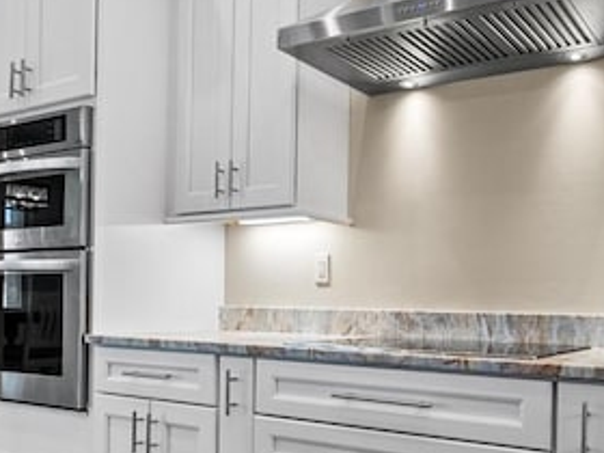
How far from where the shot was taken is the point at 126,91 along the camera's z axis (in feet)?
9.25

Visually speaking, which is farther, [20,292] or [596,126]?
[20,292]

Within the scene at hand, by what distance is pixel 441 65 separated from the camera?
2.33m

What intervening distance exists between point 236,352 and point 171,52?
142 centimetres

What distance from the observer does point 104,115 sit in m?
2.75

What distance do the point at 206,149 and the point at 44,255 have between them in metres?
0.72

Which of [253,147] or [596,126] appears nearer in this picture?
[596,126]

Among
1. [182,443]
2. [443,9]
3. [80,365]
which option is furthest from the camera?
[80,365]

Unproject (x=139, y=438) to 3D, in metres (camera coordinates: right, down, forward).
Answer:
(-0.53, 0.72, 2.36)

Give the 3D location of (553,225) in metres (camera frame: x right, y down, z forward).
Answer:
(0.84, -0.01, 2.16)

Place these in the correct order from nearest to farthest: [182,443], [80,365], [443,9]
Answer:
[443,9], [182,443], [80,365]

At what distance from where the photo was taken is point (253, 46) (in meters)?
2.68

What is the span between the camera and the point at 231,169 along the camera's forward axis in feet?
8.83

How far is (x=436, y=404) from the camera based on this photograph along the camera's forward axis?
1627mm

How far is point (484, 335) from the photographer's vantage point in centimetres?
225

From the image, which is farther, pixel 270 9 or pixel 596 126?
pixel 270 9

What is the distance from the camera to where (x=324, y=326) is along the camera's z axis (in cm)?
271

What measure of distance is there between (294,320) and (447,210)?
0.80m

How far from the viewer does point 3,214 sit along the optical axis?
3.03 metres

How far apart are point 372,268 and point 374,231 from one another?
14 cm

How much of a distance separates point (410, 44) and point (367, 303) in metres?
0.97

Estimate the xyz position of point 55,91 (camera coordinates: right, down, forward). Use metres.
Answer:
(-0.89, -0.49, 2.88)

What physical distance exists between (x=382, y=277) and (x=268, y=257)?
0.57 metres
